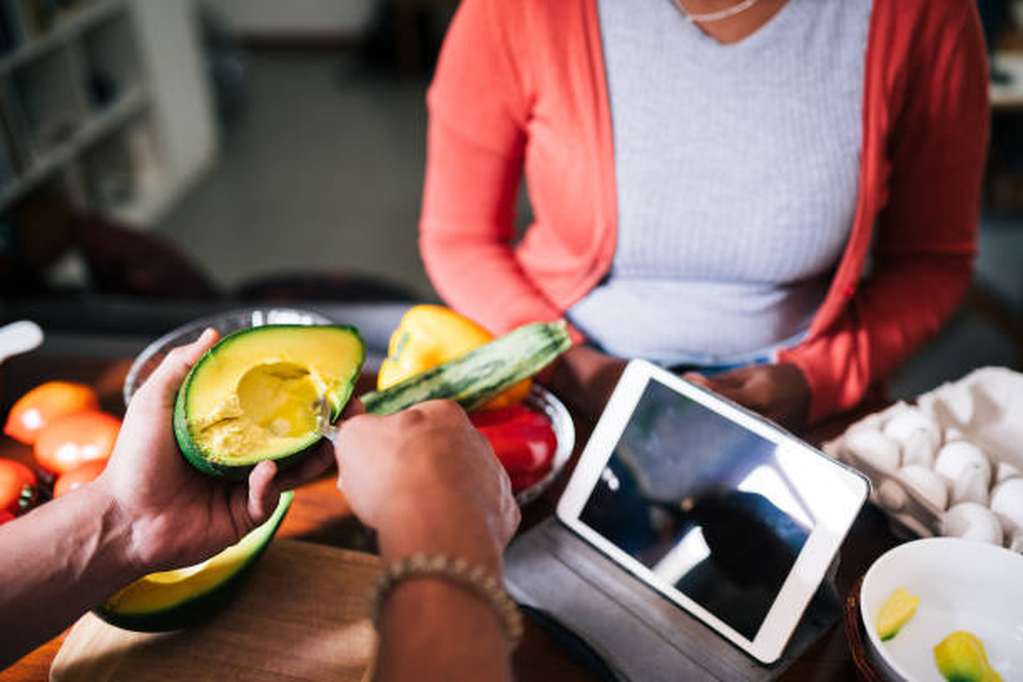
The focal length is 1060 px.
Estimate the depth separation of the green zucchini at column 478, row 370 relative to the beaded bracelet at column 453, row 575. Tell me briefly.
=> Estimated 23.0 cm.
depth of the halved avocado at column 191, row 585
Tell me briefly.
=> Roughly 69.6 cm from the viewpoint.
In the actual world, the halved avocado at column 191, row 585 is how far from the green zucchini at column 478, row 370? Tell me briefly.
=> Roughly 25.2 cm in a straight line.
What's the camera depth reading for the tablet? Tell me briefly.
=> It's roughly 71.1 cm from the lens.
Report the point-to-point distance between the beaded bracelet at column 453, row 575 and the surface at column 729, row 147. Tell me briefly.
=> Just about 51.7 cm.
From this vantage point, how far off is the surface at column 482, row 216? Tell me briefly.
=> 104.4 cm.
If I'm looking through this camera, how far away is the surface at column 921, row 447? Tell me briefly.
=> It's about 75.5 cm away.
I want to know how far the surface at column 460, row 281 is from the camera. Tell me briefly.
=> 104.7 cm from the camera.
